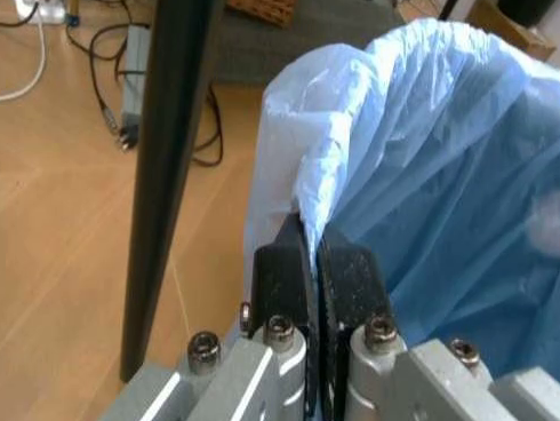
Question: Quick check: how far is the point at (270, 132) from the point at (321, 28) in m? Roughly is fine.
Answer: About 1.07 m

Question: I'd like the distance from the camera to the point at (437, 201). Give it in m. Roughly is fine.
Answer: About 0.21 m

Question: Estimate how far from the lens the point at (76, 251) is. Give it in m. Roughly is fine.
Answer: About 0.63 m

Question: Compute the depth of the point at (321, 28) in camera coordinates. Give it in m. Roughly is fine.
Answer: About 1.12 m

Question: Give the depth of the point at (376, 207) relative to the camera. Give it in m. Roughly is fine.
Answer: About 0.20 m

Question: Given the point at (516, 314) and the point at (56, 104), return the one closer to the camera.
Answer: The point at (516, 314)

